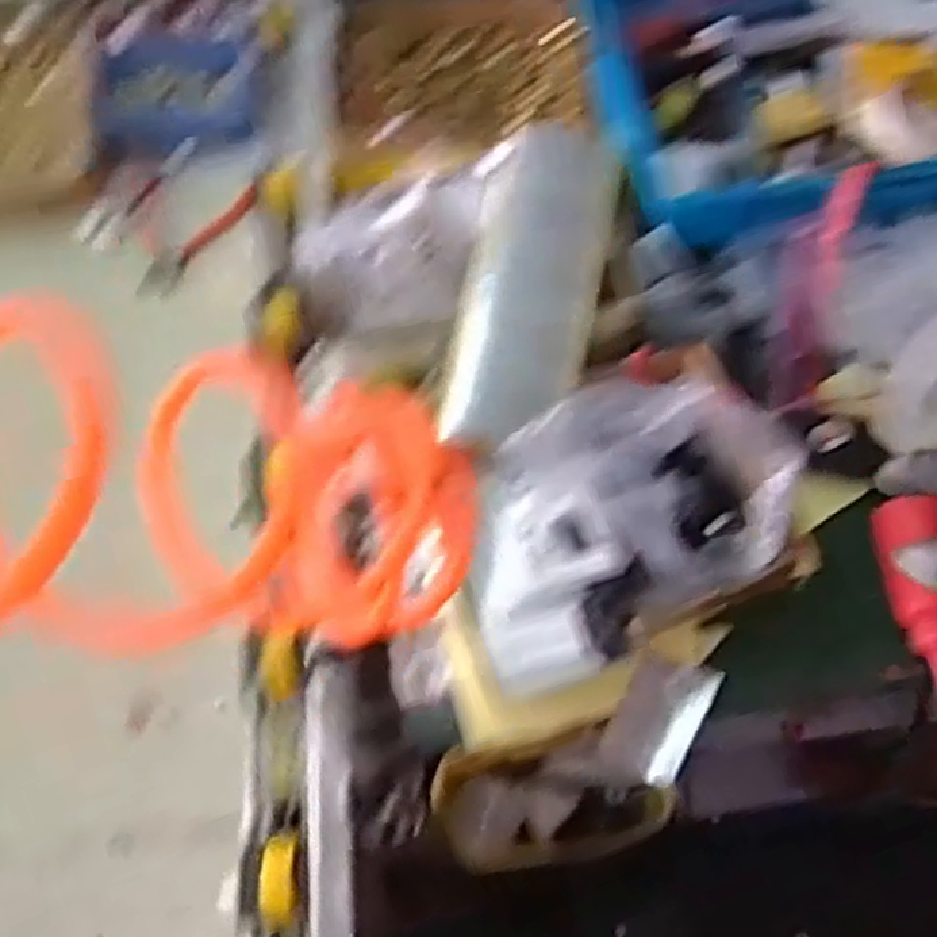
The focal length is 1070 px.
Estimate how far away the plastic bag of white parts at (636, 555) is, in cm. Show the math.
Endpoints: (477, 539), (795, 539)
Actual span ≈ 20.2 cm
Span in pixels = 795 - 477 = 318 px
Distance from the camera = focal length × actual span / span in pixels = 1070 × 20.2 / 318 = 68.0 cm
